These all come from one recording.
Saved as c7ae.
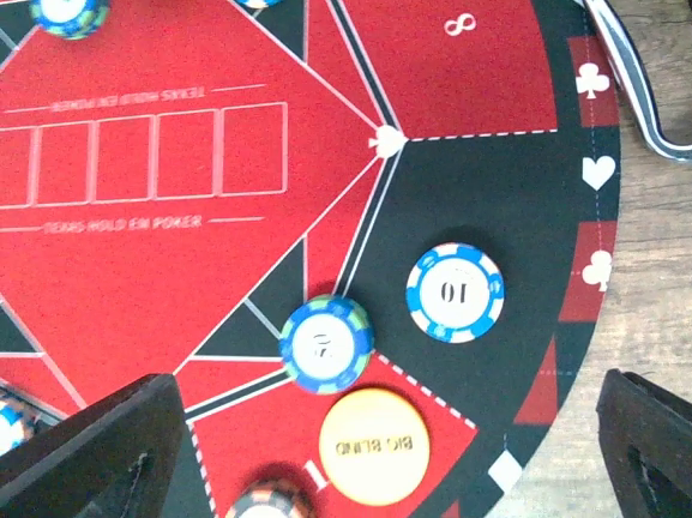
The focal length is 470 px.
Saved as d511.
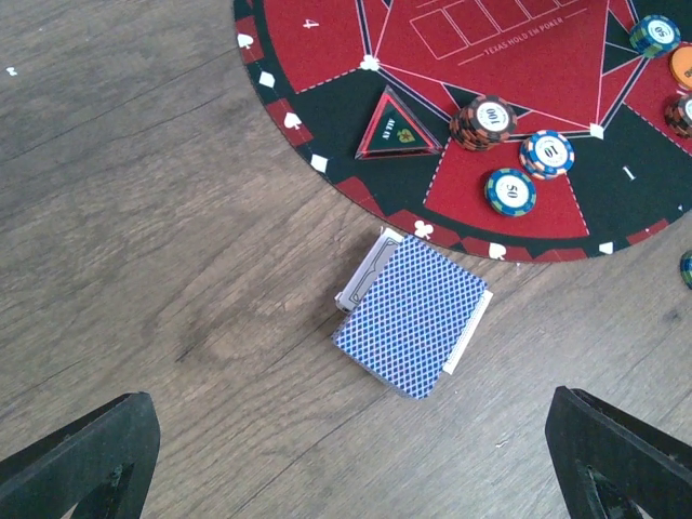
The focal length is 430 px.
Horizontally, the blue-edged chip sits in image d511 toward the right.
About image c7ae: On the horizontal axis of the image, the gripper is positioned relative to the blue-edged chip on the left.
